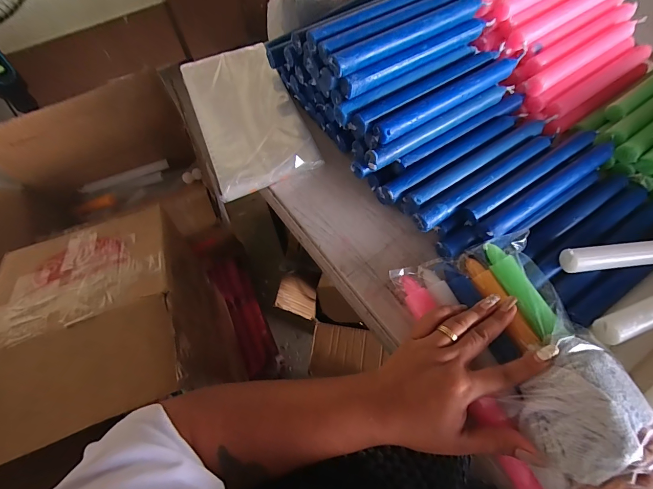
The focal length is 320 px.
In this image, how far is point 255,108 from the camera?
1.455ft

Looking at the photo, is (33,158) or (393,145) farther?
(33,158)

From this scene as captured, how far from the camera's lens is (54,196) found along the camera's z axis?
0.71 metres

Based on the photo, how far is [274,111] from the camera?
0.44 meters

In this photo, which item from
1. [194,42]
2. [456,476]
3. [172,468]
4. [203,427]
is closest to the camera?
[172,468]

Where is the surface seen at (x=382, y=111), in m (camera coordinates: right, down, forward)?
(0.058, -0.140, 0.341)

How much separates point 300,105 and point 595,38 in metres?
0.40

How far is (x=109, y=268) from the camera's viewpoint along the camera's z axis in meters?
0.49

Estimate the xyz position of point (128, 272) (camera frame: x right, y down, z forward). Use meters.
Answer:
(-0.294, 0.042, 0.481)

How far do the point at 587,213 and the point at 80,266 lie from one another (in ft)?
2.22

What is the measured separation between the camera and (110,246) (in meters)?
0.52

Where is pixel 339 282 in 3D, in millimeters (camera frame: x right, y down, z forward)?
(14, 42, 361)

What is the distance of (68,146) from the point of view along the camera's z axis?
0.65m

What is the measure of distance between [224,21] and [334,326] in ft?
5.91

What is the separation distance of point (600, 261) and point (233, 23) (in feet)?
6.97

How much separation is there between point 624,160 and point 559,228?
131 mm

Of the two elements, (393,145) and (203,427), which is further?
(393,145)

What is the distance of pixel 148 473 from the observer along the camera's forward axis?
0.680 ft

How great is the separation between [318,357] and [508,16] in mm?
742

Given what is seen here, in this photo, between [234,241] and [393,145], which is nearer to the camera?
[393,145]

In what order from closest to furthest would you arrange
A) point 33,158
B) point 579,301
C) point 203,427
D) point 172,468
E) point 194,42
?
point 172,468
point 203,427
point 579,301
point 33,158
point 194,42

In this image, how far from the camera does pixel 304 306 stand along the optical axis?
0.84 m

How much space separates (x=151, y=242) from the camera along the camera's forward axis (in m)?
0.52
